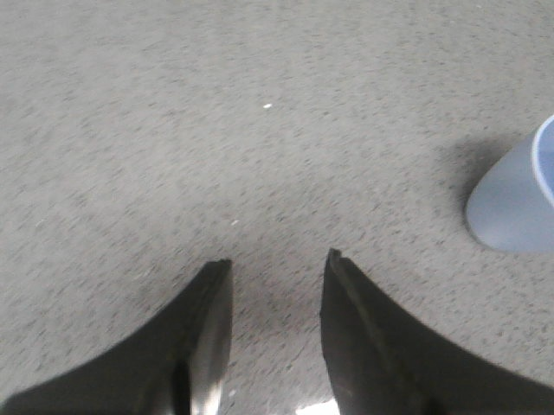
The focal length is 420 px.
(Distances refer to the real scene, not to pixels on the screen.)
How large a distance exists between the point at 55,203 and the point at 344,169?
21.8 centimetres

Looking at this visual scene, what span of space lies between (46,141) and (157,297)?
150 millimetres

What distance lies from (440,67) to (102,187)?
0.30 metres

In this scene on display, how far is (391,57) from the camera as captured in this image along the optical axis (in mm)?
376

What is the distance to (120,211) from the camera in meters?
0.31

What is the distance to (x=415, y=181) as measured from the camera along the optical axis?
1.107 ft

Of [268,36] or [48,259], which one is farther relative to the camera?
[268,36]

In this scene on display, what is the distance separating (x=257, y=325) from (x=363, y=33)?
0.27 m

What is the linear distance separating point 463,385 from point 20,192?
332 mm

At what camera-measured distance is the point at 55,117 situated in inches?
13.20

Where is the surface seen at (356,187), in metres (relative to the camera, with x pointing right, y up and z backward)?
(0.061, 0.001, -0.332)

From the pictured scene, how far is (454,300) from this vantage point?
0.31 metres

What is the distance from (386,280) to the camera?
0.31m

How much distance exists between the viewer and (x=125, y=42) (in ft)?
1.19

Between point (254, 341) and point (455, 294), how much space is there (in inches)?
5.83

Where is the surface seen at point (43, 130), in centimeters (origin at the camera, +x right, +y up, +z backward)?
(-18.1, 4.4, -33.1)

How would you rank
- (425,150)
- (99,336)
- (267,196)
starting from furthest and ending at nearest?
1. (425,150)
2. (267,196)
3. (99,336)

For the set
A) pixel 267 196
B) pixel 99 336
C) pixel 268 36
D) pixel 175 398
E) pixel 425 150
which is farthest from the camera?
pixel 268 36

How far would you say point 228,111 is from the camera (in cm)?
34.7

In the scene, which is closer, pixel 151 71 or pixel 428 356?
pixel 428 356

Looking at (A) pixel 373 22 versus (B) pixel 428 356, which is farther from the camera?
(A) pixel 373 22

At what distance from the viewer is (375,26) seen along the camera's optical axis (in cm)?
38.6

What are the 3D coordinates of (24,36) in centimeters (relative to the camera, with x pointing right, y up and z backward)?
(-21.2, 12.7, -35.8)
